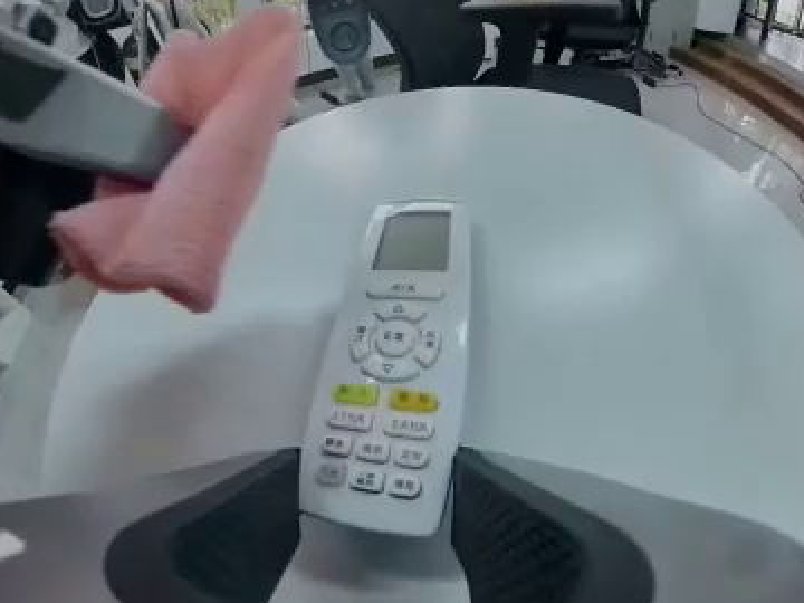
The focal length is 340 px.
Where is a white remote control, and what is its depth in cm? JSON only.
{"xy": [387, 412], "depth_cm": 10.1}
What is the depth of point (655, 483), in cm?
8.9
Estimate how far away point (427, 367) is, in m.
0.11
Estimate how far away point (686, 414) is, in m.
0.10
